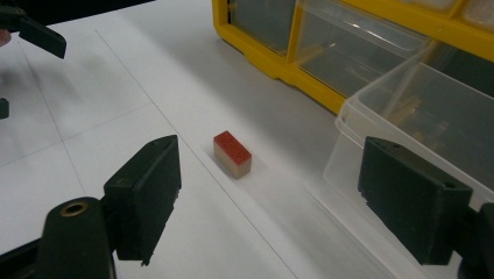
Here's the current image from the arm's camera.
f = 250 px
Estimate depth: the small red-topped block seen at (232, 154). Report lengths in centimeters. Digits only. 20.5
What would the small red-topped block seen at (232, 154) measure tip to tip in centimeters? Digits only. 4.0
